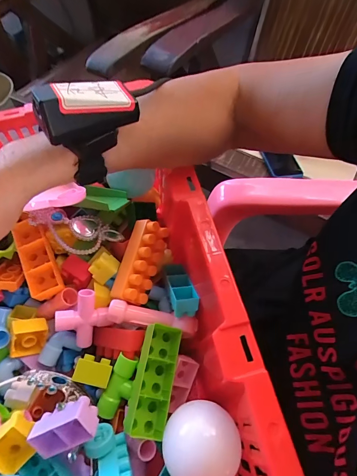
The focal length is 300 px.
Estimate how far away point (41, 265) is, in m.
0.31
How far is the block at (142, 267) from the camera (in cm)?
31.5
